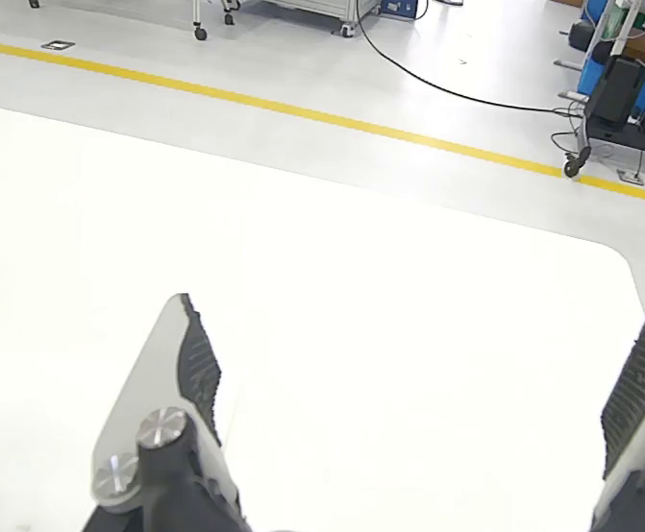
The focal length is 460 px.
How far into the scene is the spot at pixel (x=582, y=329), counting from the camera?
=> 1.2 feet
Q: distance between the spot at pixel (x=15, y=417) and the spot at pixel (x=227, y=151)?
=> 5.4 feet
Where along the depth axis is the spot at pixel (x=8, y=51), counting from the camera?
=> 7.7 feet
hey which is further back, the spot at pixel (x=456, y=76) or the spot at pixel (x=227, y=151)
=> the spot at pixel (x=456, y=76)
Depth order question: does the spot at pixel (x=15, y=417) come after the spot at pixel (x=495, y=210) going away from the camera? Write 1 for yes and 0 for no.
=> 0
